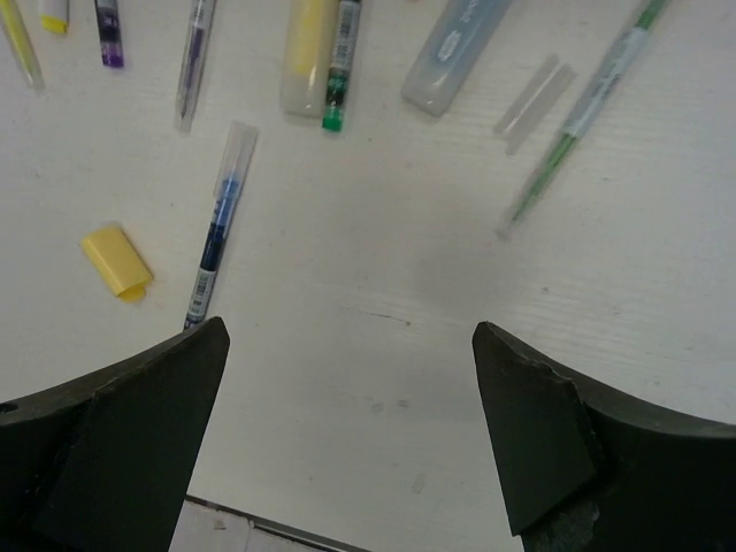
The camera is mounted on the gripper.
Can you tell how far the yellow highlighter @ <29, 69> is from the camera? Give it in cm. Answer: About 26.4 centimetres
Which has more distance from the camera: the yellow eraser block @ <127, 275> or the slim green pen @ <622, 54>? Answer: The yellow eraser block
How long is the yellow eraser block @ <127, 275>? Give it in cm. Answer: About 4.6 centimetres
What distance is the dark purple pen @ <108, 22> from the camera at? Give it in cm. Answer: About 24.1 centimetres
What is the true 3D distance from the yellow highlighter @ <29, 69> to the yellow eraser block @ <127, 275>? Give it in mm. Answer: About 136 millimetres
